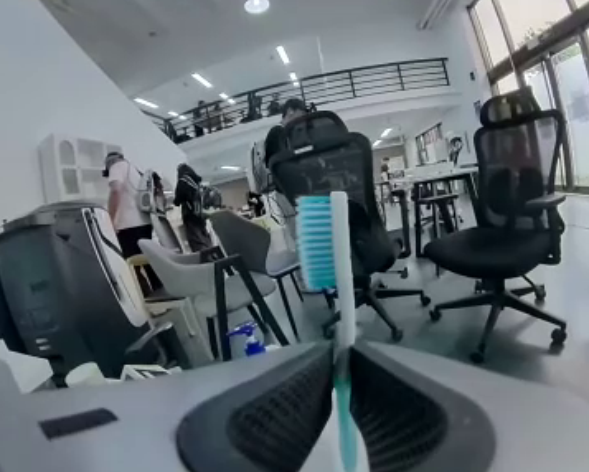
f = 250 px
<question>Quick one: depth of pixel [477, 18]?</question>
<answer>About 3.33 meters.</answer>
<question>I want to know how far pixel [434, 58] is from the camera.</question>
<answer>Roughly 4.67 meters from the viewpoint.</answer>
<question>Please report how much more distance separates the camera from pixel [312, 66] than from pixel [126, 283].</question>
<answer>Roughly 4.04 meters.</answer>
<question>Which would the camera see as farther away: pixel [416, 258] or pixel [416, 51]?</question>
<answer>Pixel [416, 51] is more distant.</answer>
